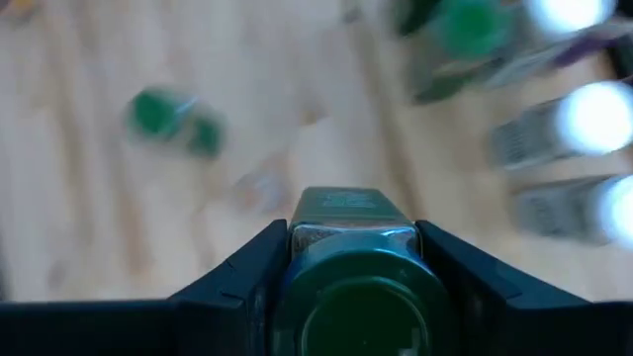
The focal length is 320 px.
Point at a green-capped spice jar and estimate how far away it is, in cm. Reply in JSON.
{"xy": [170, 119], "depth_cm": 26.0}
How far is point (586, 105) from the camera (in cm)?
19.5
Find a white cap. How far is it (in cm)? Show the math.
Pixel: (594, 113)
Opposite edges: (593, 83), (593, 154)
Span in the image = 154 - 83 = 71 px
Real span: about 4.4 cm
Depth = focal length * real span / span in the image = 320 * 4.4 / 71 = 19.8 cm
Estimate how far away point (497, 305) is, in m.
0.059
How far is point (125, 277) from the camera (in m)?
0.358
